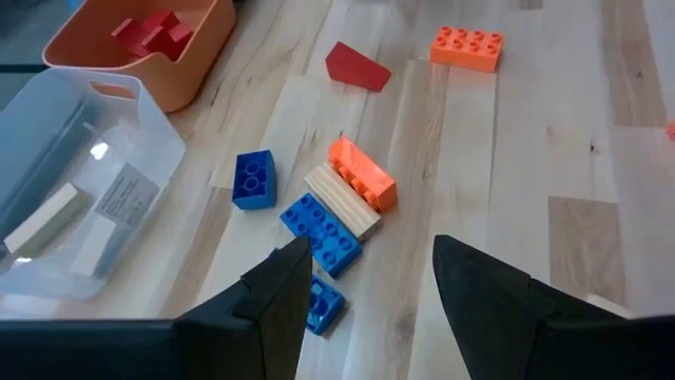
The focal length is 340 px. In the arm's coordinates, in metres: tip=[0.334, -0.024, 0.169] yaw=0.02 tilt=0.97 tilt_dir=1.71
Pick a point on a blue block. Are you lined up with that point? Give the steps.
Blue block: pixel (310, 222)
Spot straight below the gripper: (392, 350)
Offset right in the image ≈ -0.057 m
Offset up in the image ≈ 0.092 m
Image right, in the arm's axes = (cos(yaw), sin(yaw)) = (cos(0.02), sin(0.02)) = (1.000, 0.020)
Image up, in the arm's axes = (-sin(yaw), cos(yaw)) = (-0.020, 1.000)
Move = offset right * image right + offset up * image up = -0.057 * (1.000, 0.020) + 0.092 * (-0.020, 1.000) = (-0.059, 0.091) m
Target = tip + move = (0.334, -0.024) + (-0.059, 0.091) = (0.275, 0.067) m
Distance to move = sqrt((-0.059)^2 + 0.091^2) = 0.108 m
Lined up (within 0.02 m)? 0.108 >= 0.02, so no
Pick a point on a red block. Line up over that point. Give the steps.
Red block: pixel (354, 70)
Spot straight below the gripper: (392, 350)
Offset right in the image ≈ -0.016 m
Offset up in the image ≈ 0.259 m
Image right, in the arm's axes = (cos(yaw), sin(yaw)) = (cos(0.02), sin(0.02)) = (1.000, 0.020)
Image up, in the arm's axes = (-sin(yaw), cos(yaw)) = (-0.020, 1.000)
Move = offset right * image right + offset up * image up = -0.016 * (1.000, 0.020) + 0.259 * (-0.020, 1.000) = (-0.021, 0.259) m
Target = tip + move = (0.334, -0.024) + (-0.021, 0.259) = (0.313, 0.235) m
Distance to move = sqrt((-0.021)^2 + 0.259^2) = 0.260 m
Already lined up (within 0.02 m)? 0.260 >= 0.02, so no
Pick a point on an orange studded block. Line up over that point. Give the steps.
Orange studded block: pixel (352, 164)
Spot straight below the gripper: (392, 350)
Offset right in the image ≈ -0.020 m
Offset up in the image ≈ 0.132 m
Image right, in the arm's axes = (cos(yaw), sin(yaw)) = (cos(0.02), sin(0.02)) = (1.000, 0.020)
Image up, in the arm's axes = (-sin(yaw), cos(yaw)) = (-0.020, 1.000)
Move = offset right * image right + offset up * image up = -0.020 * (1.000, 0.020) + 0.132 * (-0.020, 1.000) = (-0.023, 0.132) m
Target = tip + move = (0.334, -0.024) + (-0.023, 0.132) = (0.311, 0.108) m
Distance to move = sqrt((-0.023)^2 + 0.132^2) = 0.134 m
Already lined up (within 0.02 m)? 0.134 >= 0.02, so no
